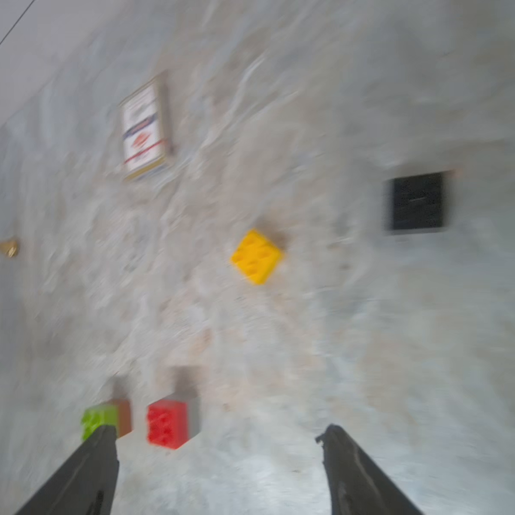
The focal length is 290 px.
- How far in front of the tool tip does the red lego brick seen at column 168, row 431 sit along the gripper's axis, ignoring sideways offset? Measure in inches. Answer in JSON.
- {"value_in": 4.3}
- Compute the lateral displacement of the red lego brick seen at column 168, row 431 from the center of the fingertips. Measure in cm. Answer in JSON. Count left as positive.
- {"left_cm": 4.5}
